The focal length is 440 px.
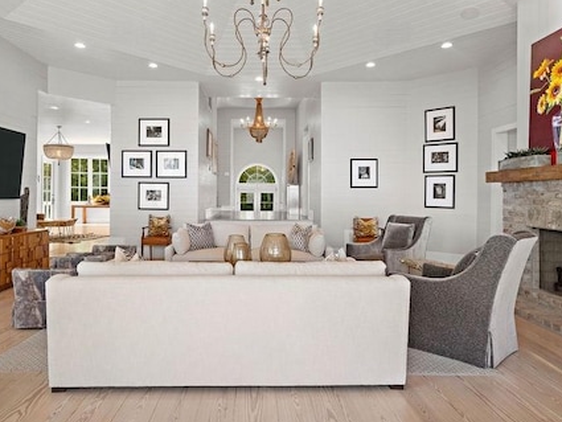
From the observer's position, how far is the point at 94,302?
2601 mm

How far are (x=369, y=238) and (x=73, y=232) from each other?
30.4ft

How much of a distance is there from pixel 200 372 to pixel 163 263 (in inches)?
28.3

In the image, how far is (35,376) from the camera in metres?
2.89

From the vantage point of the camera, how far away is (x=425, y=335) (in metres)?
3.55

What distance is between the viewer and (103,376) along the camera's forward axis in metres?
2.67

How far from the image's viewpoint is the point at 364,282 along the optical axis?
8.98ft

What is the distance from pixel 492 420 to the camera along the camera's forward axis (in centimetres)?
252

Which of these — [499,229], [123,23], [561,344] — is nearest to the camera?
[561,344]

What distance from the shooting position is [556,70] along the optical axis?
463 centimetres

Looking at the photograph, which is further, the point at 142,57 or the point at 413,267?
the point at 142,57

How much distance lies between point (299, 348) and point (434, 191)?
6157mm

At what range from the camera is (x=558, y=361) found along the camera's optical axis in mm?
3441

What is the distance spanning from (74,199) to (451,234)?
1255cm

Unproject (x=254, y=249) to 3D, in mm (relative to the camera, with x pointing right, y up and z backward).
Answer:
(-369, -515, -5907)

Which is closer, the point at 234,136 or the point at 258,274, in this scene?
the point at 258,274

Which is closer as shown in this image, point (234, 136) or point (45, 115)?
point (45, 115)

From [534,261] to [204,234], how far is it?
3.90m

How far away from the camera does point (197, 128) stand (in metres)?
8.15

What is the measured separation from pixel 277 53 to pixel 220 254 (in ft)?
11.9

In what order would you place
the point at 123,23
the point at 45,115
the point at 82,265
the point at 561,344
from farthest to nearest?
1. the point at 45,115
2. the point at 123,23
3. the point at 561,344
4. the point at 82,265

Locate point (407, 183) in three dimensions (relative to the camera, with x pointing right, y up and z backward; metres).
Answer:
(2.38, 0.53, -8.44)

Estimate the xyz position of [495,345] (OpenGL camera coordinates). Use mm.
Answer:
(1529, -966, -3270)
